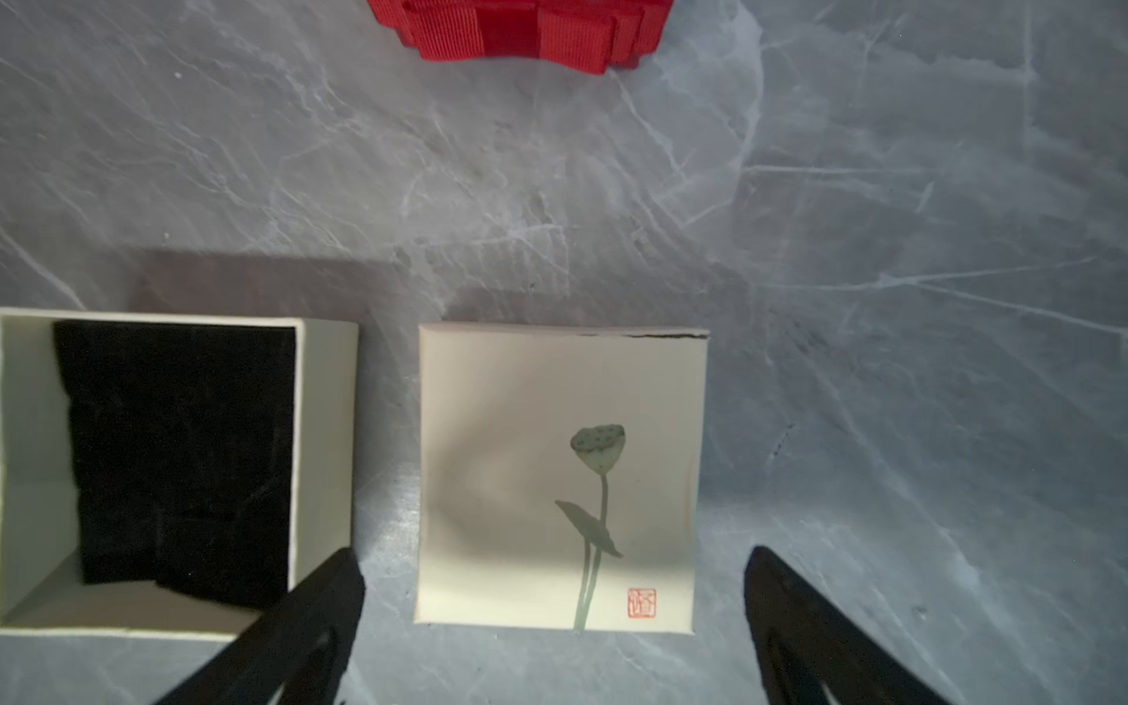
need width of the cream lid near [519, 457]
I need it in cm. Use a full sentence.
The cream lid near [519, 457] is roughly 8.4 cm across.

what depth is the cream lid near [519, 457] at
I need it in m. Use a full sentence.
Relative to the camera, the cream lid near [519, 457] sits at a depth of 0.119 m.

